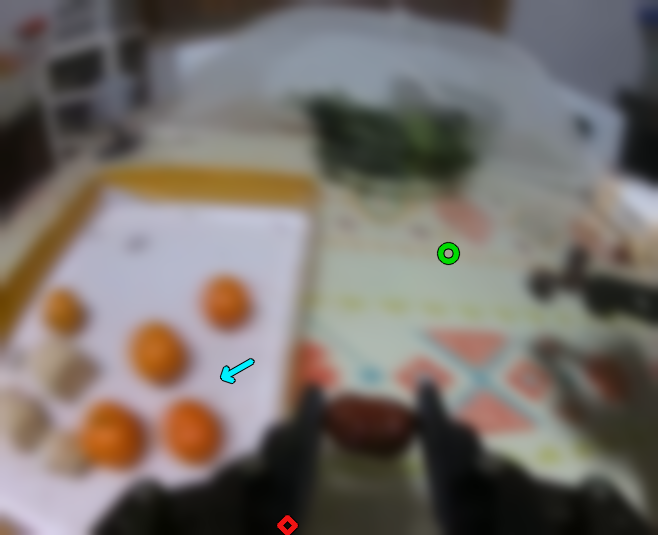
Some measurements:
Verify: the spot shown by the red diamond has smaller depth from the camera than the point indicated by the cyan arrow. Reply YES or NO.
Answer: YES
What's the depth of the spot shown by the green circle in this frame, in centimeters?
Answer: Depth: 32.0 centimetres.
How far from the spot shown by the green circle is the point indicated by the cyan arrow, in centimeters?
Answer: My estimate is 22.2 centimetres.
